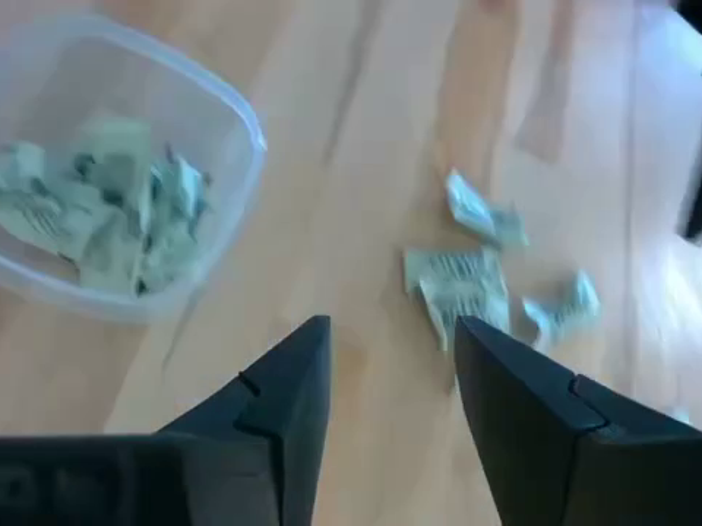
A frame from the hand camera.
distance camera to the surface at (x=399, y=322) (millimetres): 223
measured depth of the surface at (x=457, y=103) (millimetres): 274
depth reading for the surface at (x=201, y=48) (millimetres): 228
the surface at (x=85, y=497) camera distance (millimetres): 37
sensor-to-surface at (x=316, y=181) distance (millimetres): 229
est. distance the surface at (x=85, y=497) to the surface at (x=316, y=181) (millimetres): 200
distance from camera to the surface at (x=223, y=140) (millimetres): 219
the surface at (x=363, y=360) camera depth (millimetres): 212
